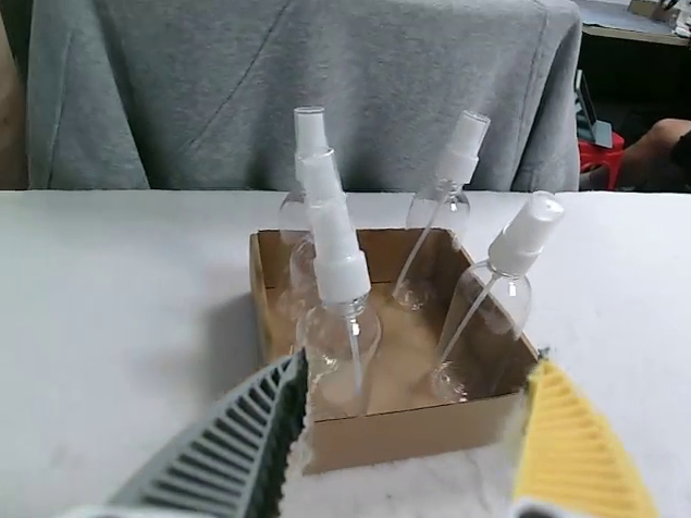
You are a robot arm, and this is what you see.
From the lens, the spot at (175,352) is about 0.338 meters away.
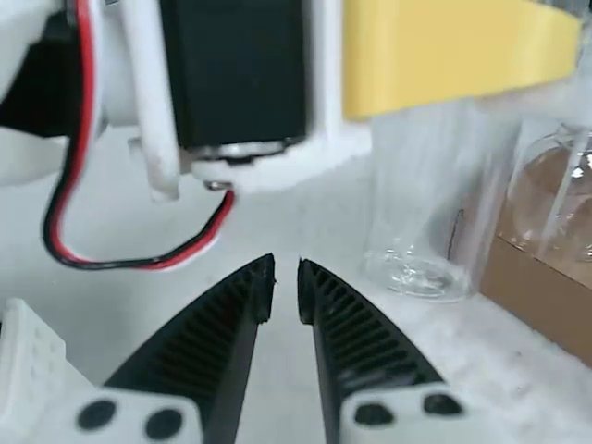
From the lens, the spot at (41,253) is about 0.320 meters away.
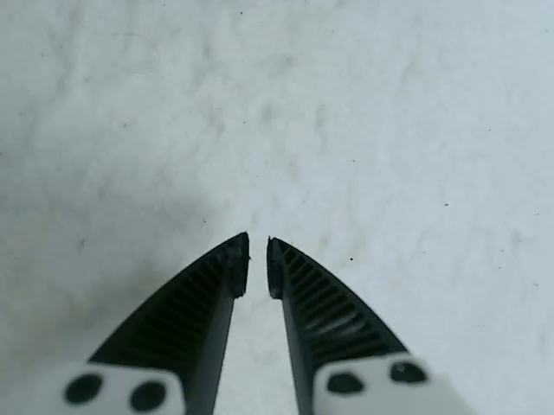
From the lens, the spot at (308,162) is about 0.172 meters away.
